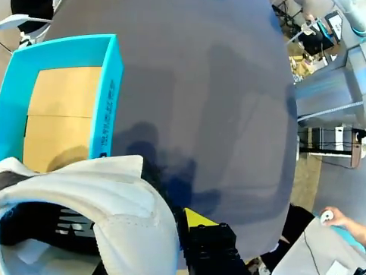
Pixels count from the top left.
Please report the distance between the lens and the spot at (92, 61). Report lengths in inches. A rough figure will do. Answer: 13 in
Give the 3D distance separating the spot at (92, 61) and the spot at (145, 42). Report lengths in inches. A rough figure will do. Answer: 6 in
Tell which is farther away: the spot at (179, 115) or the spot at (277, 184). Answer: The spot at (277, 184)
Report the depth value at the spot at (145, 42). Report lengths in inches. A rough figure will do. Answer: 16 in
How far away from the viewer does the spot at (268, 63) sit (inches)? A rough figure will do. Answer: 20 in
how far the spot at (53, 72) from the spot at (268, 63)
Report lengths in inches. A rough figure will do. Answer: 29 in
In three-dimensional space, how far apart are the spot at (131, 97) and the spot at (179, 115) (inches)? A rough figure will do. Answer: 5 in
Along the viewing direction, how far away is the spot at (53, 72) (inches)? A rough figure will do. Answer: 13 in
